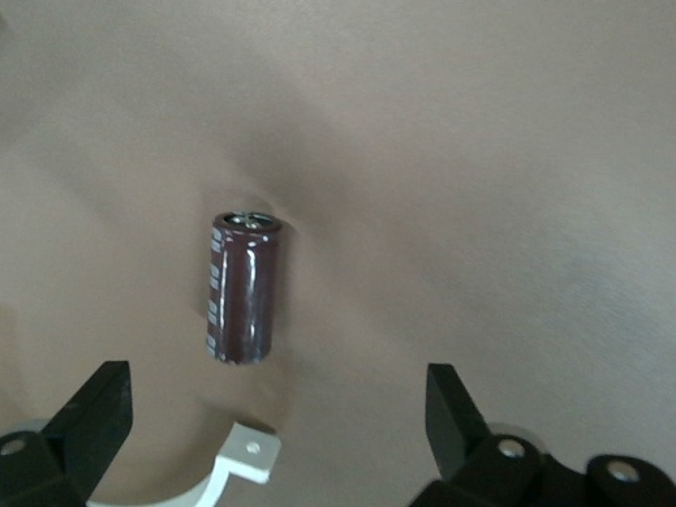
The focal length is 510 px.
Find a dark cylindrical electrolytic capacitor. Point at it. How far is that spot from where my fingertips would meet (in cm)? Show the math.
Where the fingertips would meet: pixel (278, 390), depth ~ 16.4 cm
Dark cylindrical electrolytic capacitor: pixel (244, 236), depth ~ 21.0 cm
Ahead = object depth - fingertip depth = 21.0 - 16.4 = 4.6 cm
Right of the fingertips ~ -1.7 cm
Down from the fingertips ~ -4.7 cm
Total distance = sqrt(ahead**2 + right**2 + down**2) = sqrt(4.6**2 + (-1.7)**2 + (-4.7)**2) = 6.8 cm
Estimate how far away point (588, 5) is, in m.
0.196
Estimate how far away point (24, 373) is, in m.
0.267
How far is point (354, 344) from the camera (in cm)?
24.0
